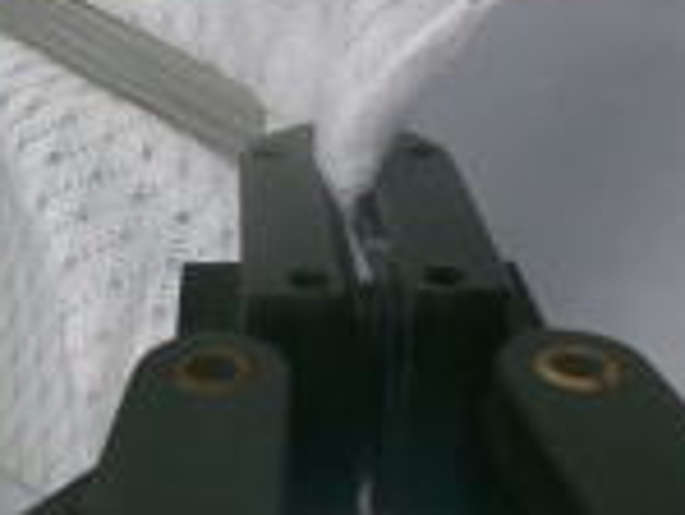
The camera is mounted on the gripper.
Tell me whether the surface at (x=572, y=273) is closer to the camera than the surface at (x=347, y=213). -> No
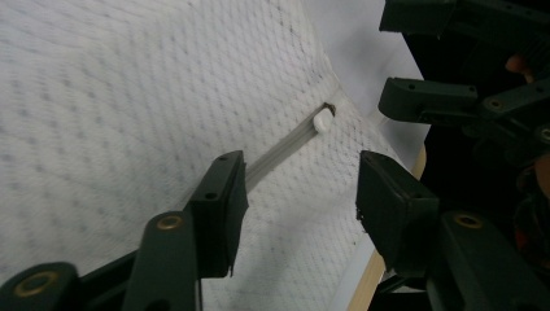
Tell me whether the surface at (x=143, y=69) is closer to the camera than the surface at (x=335, y=145). -> Yes
